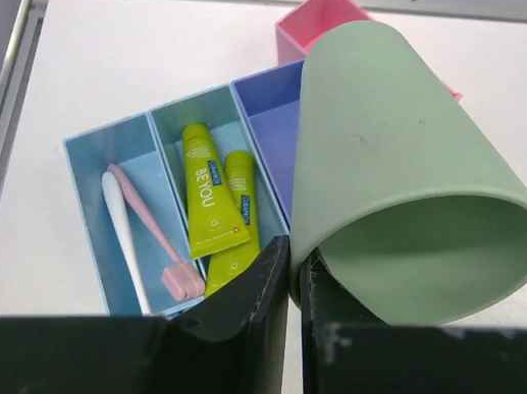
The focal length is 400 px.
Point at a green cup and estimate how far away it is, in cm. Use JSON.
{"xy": [418, 216], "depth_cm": 17.7}
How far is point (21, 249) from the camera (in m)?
0.376
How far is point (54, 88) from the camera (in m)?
0.420
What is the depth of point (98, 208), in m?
0.343
